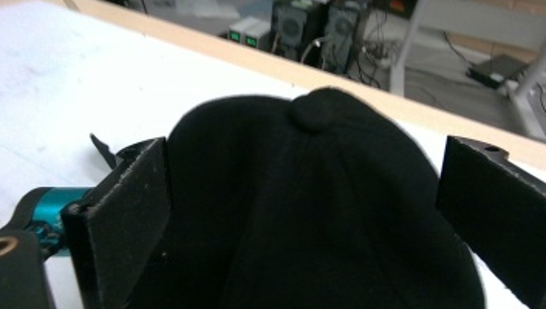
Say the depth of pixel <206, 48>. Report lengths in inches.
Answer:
about 16.7 inches
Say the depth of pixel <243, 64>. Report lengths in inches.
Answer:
about 15.8 inches
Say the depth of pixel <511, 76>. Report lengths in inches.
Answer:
about 72.7 inches
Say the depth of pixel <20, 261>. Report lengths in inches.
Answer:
about 2.1 inches
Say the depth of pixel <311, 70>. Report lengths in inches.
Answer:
about 16.2 inches
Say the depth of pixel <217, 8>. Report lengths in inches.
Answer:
about 90.2 inches
